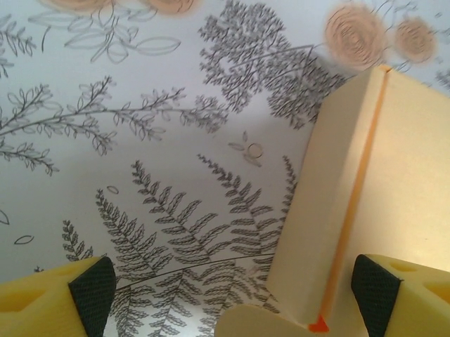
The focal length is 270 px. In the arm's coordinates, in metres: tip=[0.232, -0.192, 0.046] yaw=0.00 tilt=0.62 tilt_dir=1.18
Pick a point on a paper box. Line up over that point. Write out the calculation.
Paper box: at (373, 193)
Spot straight below the gripper: (212, 251)
Error right in the image ~ 0.054 m
Error up in the image ~ 0.025 m
Image right, in the arm's axes = (cos(yaw), sin(yaw)) = (cos(0.00), sin(0.00)) = (1.000, 0.000)
Image up, in the arm's axes = (-sin(yaw), cos(yaw)) = (0.000, 1.000)
Move = error right * image right + error up * image up = 0.054 * (1.000, 0.000) + 0.025 * (0.000, 1.000) = (0.054, 0.025) m
Goal = tip + move = (0.232, -0.192) + (0.054, 0.025) = (0.286, -0.167) m
Distance to move = sqrt(0.054**2 + 0.025**2) = 0.060 m
Lined up already (within 0.02 m)? 0.060 >= 0.02, so no
